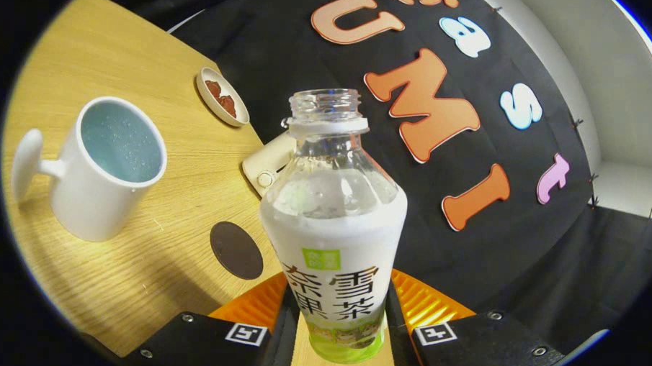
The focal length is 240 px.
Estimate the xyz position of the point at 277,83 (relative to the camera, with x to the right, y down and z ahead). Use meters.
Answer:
(-0.160, -0.362, 0.685)

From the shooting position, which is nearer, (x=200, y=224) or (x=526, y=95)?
(x=200, y=224)

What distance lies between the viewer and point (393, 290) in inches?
4.41

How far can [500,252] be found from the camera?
0.683 m

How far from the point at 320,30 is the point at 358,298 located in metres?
0.874

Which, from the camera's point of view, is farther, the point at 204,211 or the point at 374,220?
the point at 204,211

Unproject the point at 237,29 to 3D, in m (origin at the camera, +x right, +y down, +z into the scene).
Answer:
(-0.359, -0.665, 0.676)

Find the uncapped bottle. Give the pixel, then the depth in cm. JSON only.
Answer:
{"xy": [335, 228], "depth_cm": 7.4}

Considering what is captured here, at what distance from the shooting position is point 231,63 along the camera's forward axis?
69.2 cm

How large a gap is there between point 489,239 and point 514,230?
0.133m

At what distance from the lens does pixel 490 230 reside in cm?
68.0

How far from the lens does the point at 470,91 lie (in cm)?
64.1

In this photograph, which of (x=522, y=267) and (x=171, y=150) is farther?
(x=522, y=267)

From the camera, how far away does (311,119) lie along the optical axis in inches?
3.24

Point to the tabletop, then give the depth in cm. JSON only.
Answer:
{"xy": [164, 264], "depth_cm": 18.4}

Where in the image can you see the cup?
[103, 167]

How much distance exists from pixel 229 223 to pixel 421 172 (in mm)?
566

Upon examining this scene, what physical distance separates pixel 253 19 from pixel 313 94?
947 millimetres

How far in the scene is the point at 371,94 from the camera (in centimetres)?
65.7

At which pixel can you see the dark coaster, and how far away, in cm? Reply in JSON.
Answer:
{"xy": [236, 250], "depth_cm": 28.8}

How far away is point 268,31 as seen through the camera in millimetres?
670
